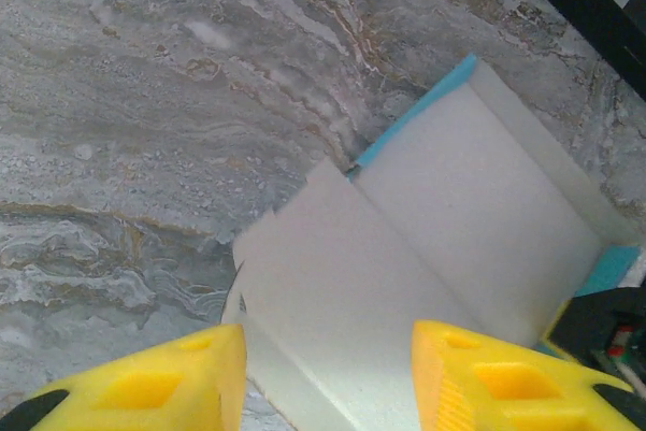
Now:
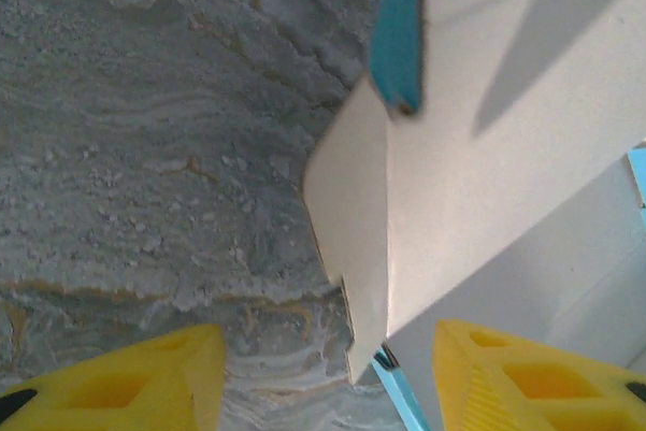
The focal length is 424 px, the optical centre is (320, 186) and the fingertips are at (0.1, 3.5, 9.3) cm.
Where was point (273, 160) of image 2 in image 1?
[276, 160]
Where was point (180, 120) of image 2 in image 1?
[224, 136]
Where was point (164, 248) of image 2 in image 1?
[213, 206]
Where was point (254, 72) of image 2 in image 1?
[266, 111]
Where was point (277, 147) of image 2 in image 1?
[279, 152]
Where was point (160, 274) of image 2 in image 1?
[210, 221]
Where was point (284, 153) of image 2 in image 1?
[283, 155]
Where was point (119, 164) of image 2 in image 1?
[192, 159]
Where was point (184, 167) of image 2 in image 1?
[225, 161]
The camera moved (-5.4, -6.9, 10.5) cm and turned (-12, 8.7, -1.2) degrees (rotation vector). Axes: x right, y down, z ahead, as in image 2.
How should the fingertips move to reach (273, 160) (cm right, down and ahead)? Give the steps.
Same point in image 1: (276, 160)
Lens distortion: small
With the camera's turn undone = (276, 160) rotated by (12, -8.7, 1.2) degrees = (208, 64)
Shift in y = 64 − 160 = -96 px
Pixels from centre = 64 − 186 = -122 px
Depth = (focal length × move down − pixels from centre × move ahead) / shift = (424 × (-6.9) − (-122) × 10.5) / (-96) = (-2925.6 − (-1281)) / (-96) = -1644.6 / (-96) = 17.1 cm
Right of the camera = (x − centre x) × depth / focal length = (273 − 320) × 17.1 / 424 = -1.9 cm
Down from the camera = (y − centre y) × depth / focal length = (160 − 186) × 17.1 / 424 = -1.0 cm
From the fingertips = (right, down, depth) − fingertips = (-1.9, -1.0, 17.1) − (0.1, 3.5, 9.3) = (-2.0, -4.5, 7.8) cm
Between the fingers? no
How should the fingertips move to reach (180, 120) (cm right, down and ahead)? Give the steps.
Same point in image 1: (224, 136)
Lens distortion: small
With the camera's turn undone = (224, 136) rotated by (12, -8.7, 1.2) degrees = (148, 34)
Shift in y = 34 − 120 = -86 px
Pixels from centre = 34 − 186 = -152 px
Depth = (focal length × move down − pixels from centre × move ahead) / shift = (424 × (-6.9) − (-152) × 10.5) / (-86) = (-2925.6 − (-1596)) / (-86) = -1329.6 / (-86) = 15.5 cm
Right of the camera = (x − centre x) × depth / focal length = (180 − 320) × 15.5 / 424 = -5.1 cm
Down from the camera = (y − centre y) × depth / focal length = (120 − 186) × 15.5 / 424 = -2.4 cm
From the fingertips = (right, down, depth) − fingertips = (-5.1, -2.4, 15.5) − (0.1, 3.5, 9.3) = (-5.2, -5.9, 6.2) cm
Between the fingers? no
